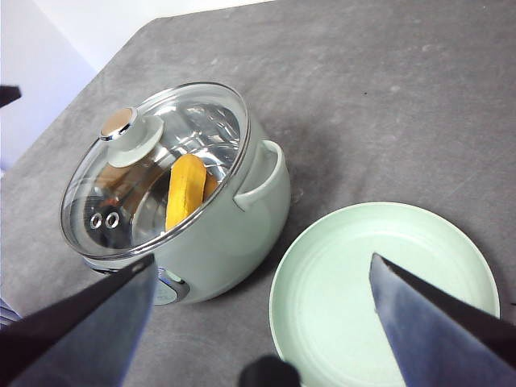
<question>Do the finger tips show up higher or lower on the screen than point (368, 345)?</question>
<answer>higher</answer>
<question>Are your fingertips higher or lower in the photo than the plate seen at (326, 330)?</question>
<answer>higher</answer>
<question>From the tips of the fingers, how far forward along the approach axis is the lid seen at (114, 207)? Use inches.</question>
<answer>12</answer>
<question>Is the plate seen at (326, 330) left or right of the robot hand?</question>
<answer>right</answer>
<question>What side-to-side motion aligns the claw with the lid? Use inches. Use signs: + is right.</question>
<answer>-7</answer>
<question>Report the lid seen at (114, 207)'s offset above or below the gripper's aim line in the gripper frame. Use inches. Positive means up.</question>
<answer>-4</answer>
